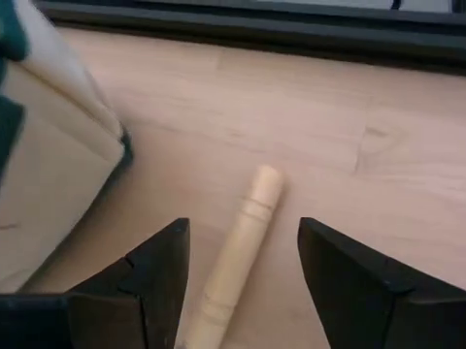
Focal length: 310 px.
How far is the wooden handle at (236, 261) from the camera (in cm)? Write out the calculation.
Actual size ~ 1.6 cm
Opposite edges: (220, 254), (250, 267)
Size in the image = sqrt((250 - 220)**2 + (267 - 254)**2) = 33 px
Distance = focal length * actual size / size in the image = 310 * 1.6 / 33 = 15.0 cm
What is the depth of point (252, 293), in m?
0.15
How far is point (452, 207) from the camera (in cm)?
13.8
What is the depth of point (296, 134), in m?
0.17
